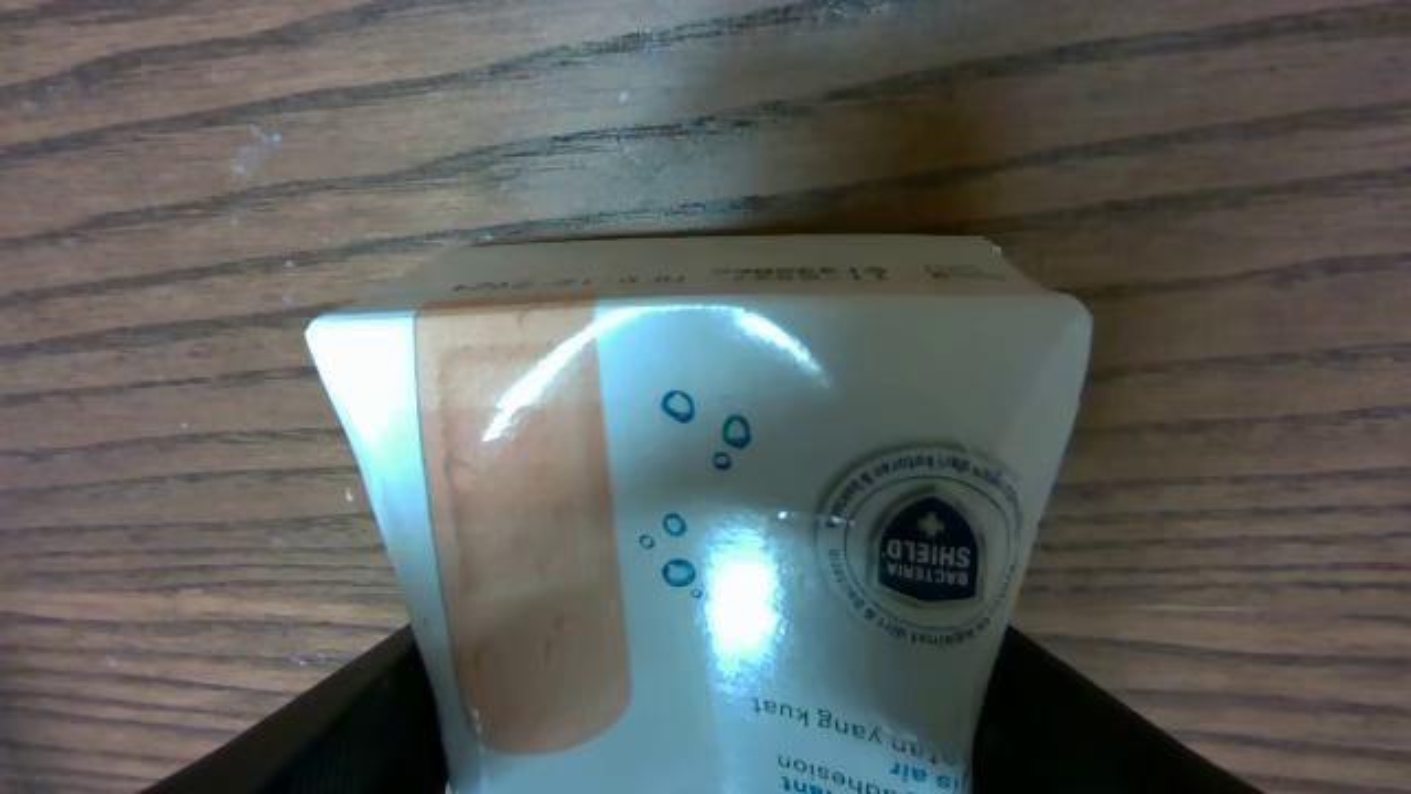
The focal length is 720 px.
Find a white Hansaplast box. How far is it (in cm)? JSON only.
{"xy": [708, 440], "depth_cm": 6.6}
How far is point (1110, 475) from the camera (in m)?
0.107
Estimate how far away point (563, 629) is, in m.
0.074
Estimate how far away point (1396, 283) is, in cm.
9.3
